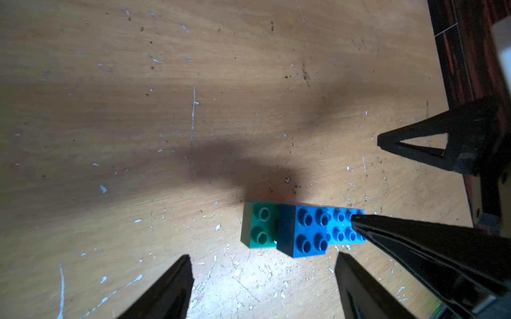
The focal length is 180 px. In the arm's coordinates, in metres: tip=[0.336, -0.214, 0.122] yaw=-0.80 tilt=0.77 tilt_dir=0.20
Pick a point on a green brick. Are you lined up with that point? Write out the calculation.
Green brick: at (259, 212)
Spot straight below the gripper: (213, 226)
Error right in the picture ≈ 0.015 m
Error up in the picture ≈ 0.021 m
Picture right, in the arm's axes = (cos(yaw), sin(yaw)) = (cos(-0.80), sin(-0.80)) = (0.697, -0.717)
Picture up, in the arm's axes = (-sin(yaw), cos(yaw)) = (0.717, 0.697)
Move = error right · picture right + error up · picture up = 0.015 · (0.697, -0.717) + 0.021 · (0.717, 0.697) = (0.026, 0.004) m
Target = tip + move = (0.336, -0.214) + (0.026, 0.004) = (0.362, -0.210) m
Distance to move = √(0.026² + 0.004²) = 0.026 m
Lined up (within 0.02 m)? 0.026 ≥ 0.02, so no
